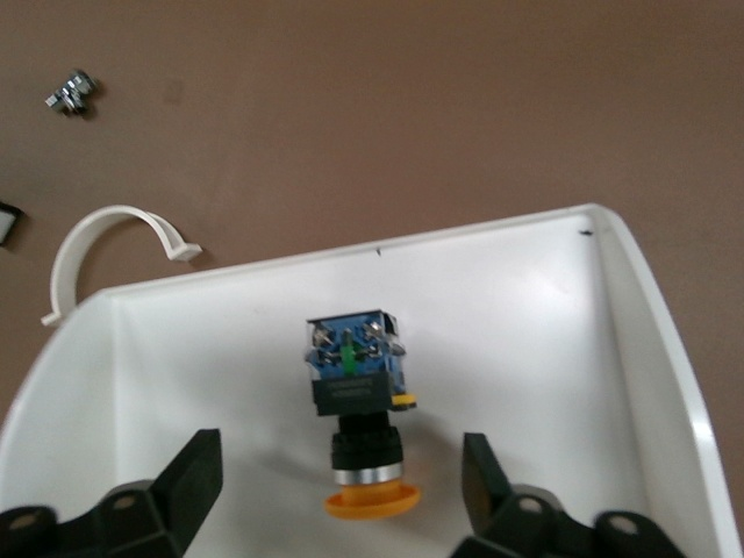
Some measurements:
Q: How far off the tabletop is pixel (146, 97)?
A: Roughly 0.0 inches
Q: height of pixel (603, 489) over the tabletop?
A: Roughly 7.9 inches
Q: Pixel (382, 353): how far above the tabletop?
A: Roughly 9.0 inches
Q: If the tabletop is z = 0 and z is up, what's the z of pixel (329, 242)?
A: Roughly 0.0 inches
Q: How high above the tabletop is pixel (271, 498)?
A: Roughly 8.4 inches
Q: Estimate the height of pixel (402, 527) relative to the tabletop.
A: Roughly 8.1 inches
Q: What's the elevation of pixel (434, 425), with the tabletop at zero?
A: Roughly 8.1 inches
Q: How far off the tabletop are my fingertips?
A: Roughly 9.8 inches
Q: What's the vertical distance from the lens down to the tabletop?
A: Roughly 16.2 inches
